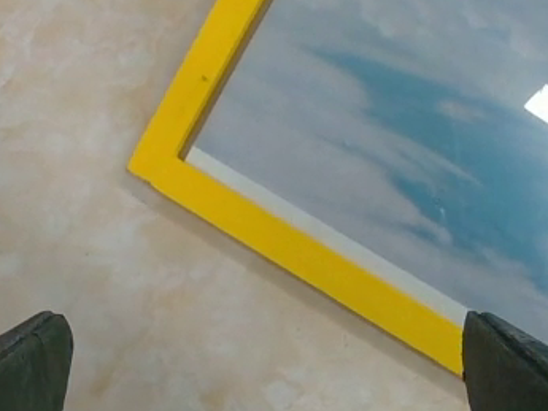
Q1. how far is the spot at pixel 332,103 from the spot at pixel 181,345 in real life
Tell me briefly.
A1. About 151 mm, straight-line.

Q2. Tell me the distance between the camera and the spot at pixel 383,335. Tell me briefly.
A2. 352 mm.

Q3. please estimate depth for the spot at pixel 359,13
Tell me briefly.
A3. 371 mm.

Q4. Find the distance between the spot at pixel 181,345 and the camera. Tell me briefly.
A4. 354 mm, roughly.

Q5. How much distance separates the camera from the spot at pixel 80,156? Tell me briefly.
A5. Roughly 388 mm.

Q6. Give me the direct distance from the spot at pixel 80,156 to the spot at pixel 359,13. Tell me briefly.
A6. Looks like 172 mm.

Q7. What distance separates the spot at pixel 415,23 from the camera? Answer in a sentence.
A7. Its depth is about 362 mm.

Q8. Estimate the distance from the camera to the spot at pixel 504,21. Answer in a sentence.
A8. The camera is 348 mm from the spot at pixel 504,21.

